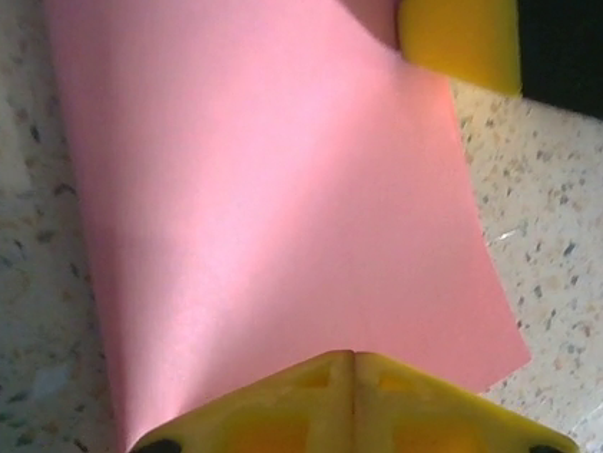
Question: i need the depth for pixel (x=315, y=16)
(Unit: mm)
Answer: ~126 mm

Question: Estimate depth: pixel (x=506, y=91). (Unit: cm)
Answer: ~10.8 cm

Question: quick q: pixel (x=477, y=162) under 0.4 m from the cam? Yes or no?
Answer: yes

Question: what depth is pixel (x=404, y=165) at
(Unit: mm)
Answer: ~136 mm

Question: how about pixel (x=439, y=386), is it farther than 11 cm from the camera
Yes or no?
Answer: no

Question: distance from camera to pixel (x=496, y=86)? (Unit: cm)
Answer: ~10.9 cm

